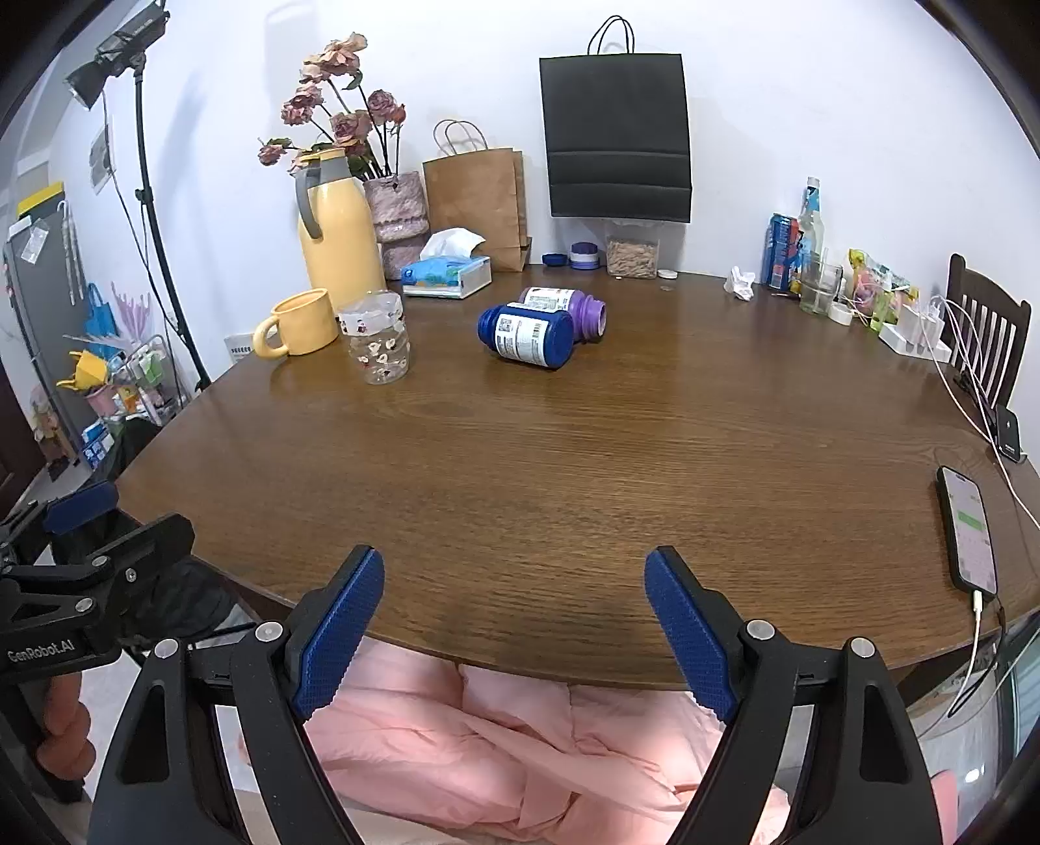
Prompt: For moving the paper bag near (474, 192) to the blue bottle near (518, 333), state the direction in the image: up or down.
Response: Down

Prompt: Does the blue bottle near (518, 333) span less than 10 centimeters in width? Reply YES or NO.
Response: YES

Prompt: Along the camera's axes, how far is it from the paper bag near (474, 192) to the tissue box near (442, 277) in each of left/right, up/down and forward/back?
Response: Left 4.1 centimeters; down 22.1 centimeters; back 6.2 centimeters

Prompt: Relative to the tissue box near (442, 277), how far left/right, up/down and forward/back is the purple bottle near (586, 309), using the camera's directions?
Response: Right 20.3 centimeters; down 12.3 centimeters; back 18.8 centimeters

